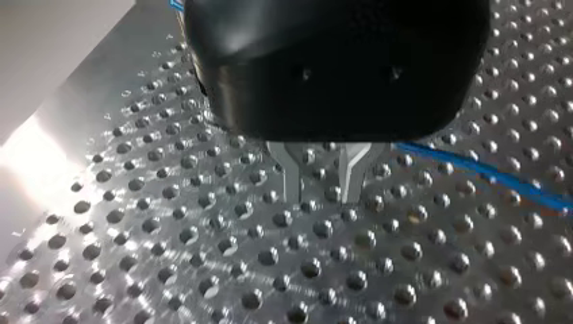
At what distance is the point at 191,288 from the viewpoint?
0.180 meters

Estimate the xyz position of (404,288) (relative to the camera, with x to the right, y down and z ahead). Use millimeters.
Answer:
(48, 48, 173)

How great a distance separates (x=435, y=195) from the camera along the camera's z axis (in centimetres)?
19.9

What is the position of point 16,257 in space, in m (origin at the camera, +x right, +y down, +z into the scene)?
(-0.130, 0.039, 0.195)

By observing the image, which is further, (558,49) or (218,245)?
(558,49)

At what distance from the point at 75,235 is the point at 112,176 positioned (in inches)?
1.44

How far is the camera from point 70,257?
0.634 ft

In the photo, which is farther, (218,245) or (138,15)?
(138,15)

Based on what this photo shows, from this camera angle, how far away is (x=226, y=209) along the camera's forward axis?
0.665ft

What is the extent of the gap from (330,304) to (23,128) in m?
0.209

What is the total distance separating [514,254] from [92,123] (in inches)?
9.23

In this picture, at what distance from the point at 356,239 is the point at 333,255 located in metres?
0.014

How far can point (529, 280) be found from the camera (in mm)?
172

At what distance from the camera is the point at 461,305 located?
0.548ft

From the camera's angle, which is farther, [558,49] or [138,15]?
[138,15]

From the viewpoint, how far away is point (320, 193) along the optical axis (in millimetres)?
205

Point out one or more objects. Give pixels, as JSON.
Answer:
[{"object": "cable", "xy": [497, 176]}]

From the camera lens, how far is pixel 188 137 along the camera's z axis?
0.234 m
